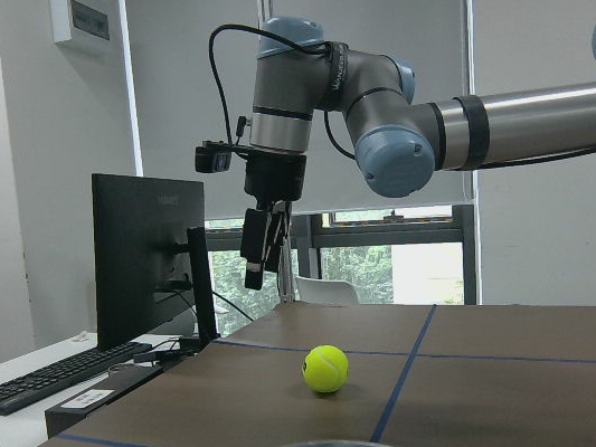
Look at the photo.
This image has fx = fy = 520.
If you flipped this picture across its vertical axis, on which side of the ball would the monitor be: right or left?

right

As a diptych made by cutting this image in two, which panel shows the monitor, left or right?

left

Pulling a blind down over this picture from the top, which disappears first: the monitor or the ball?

the monitor

